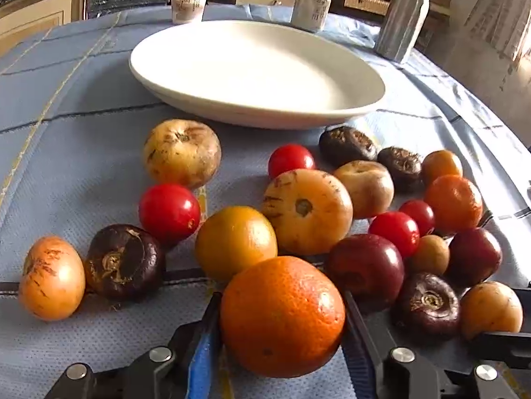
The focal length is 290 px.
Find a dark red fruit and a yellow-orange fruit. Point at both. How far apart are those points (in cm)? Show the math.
Dark red fruit: pixel (365, 272), depth ≈ 12.5 cm
Yellow-orange fruit: pixel (236, 242), depth ≈ 11.9 cm
Gap in the image plane ≈ 5.8 cm
Depth gap = 12.5 - 11.9 = 0.6 cm
Total distance = sqrt(gap in the image plane^2 + depth gap^2) = sqrt(5.8^2 + 0.6^2) = 5.8 cm
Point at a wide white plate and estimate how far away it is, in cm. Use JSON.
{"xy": [257, 74], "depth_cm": 27.4}
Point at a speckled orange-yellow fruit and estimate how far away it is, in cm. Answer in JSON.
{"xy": [51, 279], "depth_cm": 9.3}
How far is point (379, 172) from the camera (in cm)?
16.3
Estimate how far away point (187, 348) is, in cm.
8.0
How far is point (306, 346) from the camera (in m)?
0.089
